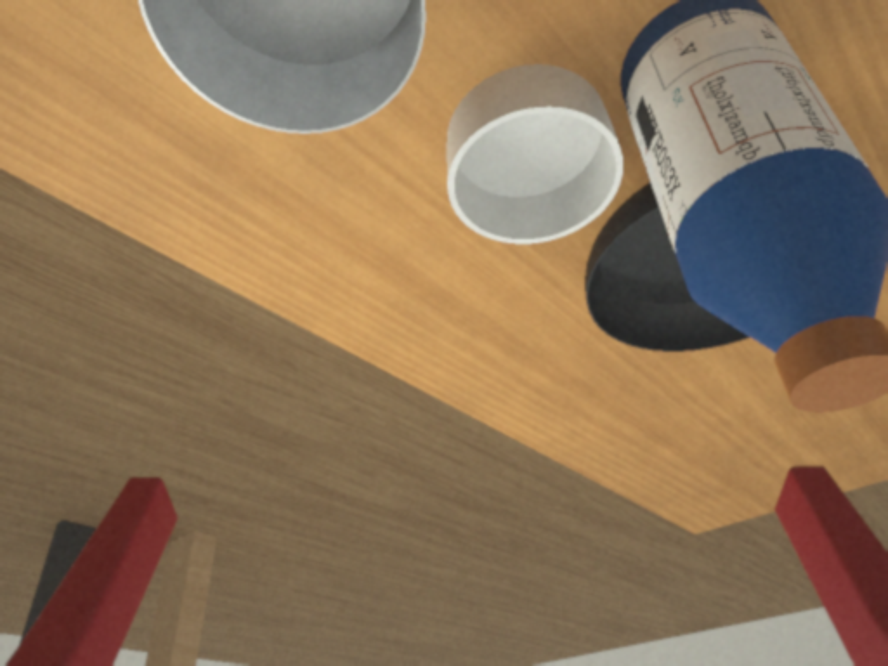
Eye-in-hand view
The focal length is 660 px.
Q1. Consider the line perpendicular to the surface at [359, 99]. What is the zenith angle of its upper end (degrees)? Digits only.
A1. 90

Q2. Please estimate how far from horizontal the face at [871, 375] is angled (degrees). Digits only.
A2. 0

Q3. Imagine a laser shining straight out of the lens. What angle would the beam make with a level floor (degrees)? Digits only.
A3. 36

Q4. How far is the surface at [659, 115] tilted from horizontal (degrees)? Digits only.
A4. 90

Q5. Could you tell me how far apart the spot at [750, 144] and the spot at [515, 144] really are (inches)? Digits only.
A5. 5

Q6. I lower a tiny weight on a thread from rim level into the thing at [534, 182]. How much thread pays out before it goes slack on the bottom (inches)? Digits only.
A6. 1

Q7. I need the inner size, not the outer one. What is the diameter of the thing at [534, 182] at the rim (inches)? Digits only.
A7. 3

